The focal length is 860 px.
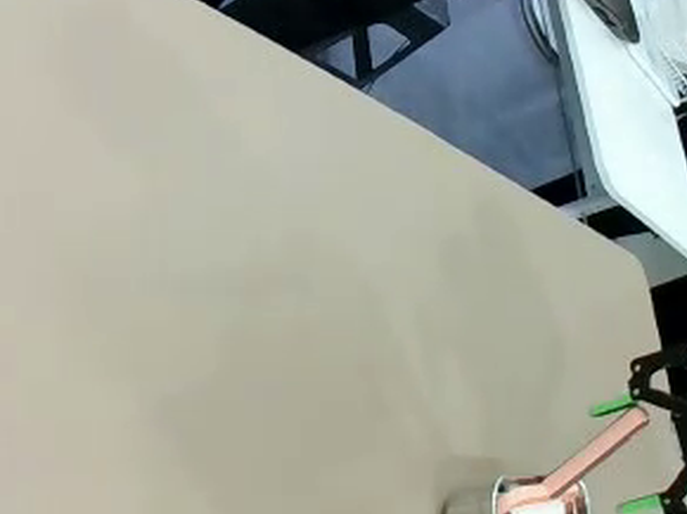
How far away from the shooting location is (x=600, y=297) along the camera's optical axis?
108.3 cm

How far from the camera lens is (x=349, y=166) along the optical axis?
71.2 cm

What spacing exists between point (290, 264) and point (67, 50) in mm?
219

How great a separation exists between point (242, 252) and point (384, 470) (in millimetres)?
196

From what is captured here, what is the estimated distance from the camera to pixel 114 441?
17.73 inches

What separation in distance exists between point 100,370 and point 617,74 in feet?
4.332

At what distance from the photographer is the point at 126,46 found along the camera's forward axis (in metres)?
0.549

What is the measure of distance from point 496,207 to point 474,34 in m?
2.314

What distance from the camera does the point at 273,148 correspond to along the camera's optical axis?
63.8 centimetres

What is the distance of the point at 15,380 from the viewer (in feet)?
1.360

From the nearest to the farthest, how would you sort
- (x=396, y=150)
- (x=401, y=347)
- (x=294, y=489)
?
(x=294, y=489) < (x=401, y=347) < (x=396, y=150)

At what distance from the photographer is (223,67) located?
62.0 cm

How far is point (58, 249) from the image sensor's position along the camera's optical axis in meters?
0.462

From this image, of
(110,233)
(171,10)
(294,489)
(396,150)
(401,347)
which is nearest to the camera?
(110,233)

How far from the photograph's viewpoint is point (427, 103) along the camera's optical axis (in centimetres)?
259.9

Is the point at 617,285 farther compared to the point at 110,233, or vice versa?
the point at 617,285

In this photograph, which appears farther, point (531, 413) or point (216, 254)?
point (531, 413)

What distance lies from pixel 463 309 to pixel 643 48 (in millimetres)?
1235

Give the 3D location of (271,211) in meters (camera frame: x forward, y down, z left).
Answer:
(0.616, -0.032, 0.052)

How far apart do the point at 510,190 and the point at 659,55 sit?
117.5 cm

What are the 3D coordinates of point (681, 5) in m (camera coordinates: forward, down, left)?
(1.956, -0.634, -0.819)

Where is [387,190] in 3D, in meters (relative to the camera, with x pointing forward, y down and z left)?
(0.747, -0.058, -0.037)

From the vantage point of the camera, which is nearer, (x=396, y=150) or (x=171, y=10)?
(x=171, y=10)
